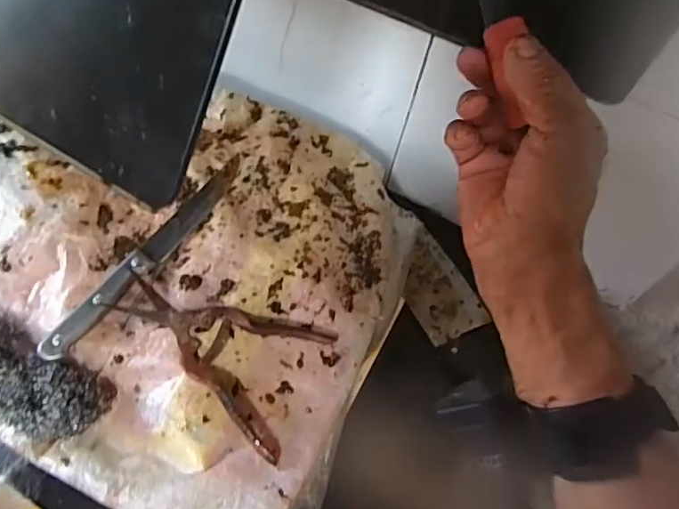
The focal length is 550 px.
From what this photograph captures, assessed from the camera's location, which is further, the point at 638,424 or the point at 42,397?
the point at 42,397

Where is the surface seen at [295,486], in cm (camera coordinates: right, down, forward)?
(-3.5, 17.6, 41.2)

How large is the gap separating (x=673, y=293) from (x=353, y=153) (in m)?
0.401

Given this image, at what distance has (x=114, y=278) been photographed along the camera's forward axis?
17.67 inches

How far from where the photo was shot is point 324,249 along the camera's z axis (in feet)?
1.694

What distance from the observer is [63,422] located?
0.388 metres

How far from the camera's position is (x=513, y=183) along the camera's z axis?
27.8 centimetres

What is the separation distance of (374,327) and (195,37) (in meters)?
0.592

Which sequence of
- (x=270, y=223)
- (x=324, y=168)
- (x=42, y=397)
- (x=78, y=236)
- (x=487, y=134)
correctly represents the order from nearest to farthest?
(x=487, y=134), (x=42, y=397), (x=78, y=236), (x=270, y=223), (x=324, y=168)

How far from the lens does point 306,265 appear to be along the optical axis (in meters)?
0.502

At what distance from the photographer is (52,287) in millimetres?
451

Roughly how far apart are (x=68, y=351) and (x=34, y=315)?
0.061 m

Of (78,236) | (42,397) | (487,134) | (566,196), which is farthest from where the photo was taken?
(78,236)

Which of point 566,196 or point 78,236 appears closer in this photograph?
point 566,196

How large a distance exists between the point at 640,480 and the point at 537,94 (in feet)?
0.612

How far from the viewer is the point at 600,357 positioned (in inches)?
10.59

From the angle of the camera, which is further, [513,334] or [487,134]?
[487,134]

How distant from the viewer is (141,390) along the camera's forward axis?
1.412 ft

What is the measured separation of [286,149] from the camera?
0.573m

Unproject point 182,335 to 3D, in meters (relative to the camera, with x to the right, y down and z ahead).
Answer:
(-0.127, 0.066, 0.430)

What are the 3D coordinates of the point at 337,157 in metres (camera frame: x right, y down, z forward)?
(-0.004, -0.107, 0.601)

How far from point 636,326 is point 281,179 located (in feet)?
1.611

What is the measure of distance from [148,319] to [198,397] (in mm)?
78
